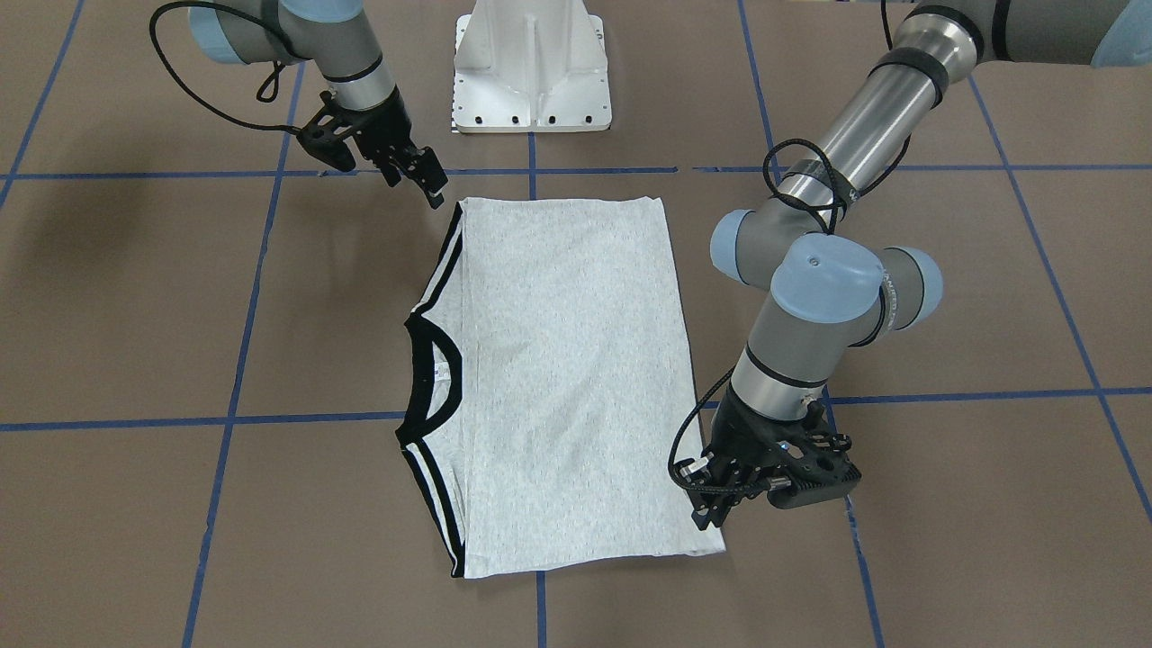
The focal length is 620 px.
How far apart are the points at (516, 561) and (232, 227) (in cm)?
64.6
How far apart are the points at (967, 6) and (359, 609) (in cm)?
94.8
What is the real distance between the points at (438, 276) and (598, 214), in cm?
25.7
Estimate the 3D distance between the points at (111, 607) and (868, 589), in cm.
89.2
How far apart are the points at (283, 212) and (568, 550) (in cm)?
65.2
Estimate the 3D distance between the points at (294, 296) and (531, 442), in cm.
40.1
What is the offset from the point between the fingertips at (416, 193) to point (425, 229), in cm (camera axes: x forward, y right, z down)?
3.8, 0.4, 4.5
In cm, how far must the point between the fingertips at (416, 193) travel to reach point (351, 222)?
11.6
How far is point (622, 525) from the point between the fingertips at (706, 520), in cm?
12.1
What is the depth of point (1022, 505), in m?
0.811
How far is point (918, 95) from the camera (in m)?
0.661
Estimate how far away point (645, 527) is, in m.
0.758
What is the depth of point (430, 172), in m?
0.818
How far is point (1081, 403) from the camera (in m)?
0.877
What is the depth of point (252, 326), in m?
0.865
